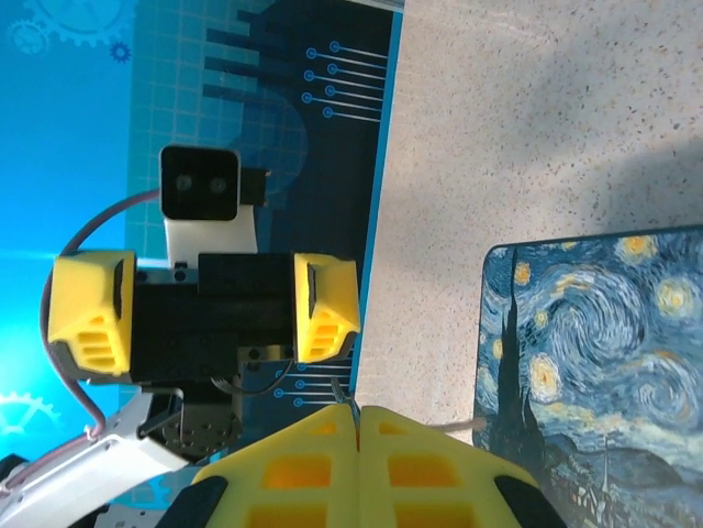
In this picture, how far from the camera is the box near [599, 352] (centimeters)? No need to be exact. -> 18cm
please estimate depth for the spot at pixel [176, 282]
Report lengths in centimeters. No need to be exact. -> 24cm
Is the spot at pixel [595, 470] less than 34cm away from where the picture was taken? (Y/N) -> Y
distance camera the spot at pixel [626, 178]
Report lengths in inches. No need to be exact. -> 10in
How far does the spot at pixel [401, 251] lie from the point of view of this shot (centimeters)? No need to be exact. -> 61cm
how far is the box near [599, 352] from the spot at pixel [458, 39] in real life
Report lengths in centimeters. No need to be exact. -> 43cm
